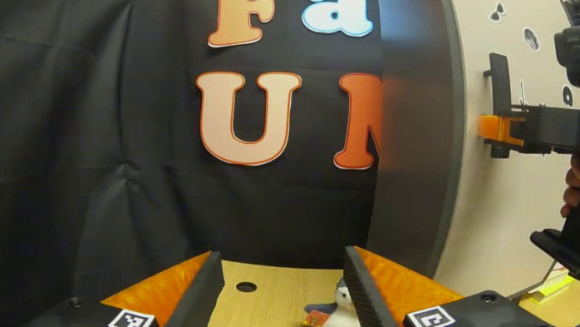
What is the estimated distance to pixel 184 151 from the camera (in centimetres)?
80.4

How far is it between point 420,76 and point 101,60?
34.23 inches

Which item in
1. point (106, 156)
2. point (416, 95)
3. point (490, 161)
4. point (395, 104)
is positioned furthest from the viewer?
point (106, 156)

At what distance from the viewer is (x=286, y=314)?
0.56 m

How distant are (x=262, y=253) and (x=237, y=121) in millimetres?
495

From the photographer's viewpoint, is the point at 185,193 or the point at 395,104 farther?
the point at 185,193

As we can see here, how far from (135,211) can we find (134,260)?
0.21 meters

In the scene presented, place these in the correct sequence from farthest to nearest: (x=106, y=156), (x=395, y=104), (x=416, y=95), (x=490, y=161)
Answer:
(x=106, y=156)
(x=395, y=104)
(x=416, y=95)
(x=490, y=161)

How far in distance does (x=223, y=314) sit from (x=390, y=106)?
2.229 ft

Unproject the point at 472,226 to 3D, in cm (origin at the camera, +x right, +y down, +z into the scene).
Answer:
(25.0, 10.8, 29.7)

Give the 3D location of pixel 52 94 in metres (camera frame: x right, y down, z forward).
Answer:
(-0.625, -0.180, 0.468)

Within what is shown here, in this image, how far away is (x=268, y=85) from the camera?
0.74 metres

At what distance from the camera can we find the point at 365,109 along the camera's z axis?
0.72 m

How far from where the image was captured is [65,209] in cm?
53.2

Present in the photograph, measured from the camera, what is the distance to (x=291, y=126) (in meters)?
0.76

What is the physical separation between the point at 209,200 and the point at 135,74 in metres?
0.54

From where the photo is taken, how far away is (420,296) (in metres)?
0.09

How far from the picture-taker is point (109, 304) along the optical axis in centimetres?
7.7

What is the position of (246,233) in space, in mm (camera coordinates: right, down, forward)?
(-140, 263, 838)

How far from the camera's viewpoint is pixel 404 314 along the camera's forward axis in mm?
83

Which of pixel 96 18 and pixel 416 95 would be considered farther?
pixel 96 18

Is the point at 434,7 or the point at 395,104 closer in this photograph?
the point at 434,7

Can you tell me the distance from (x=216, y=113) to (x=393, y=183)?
21.47 inches
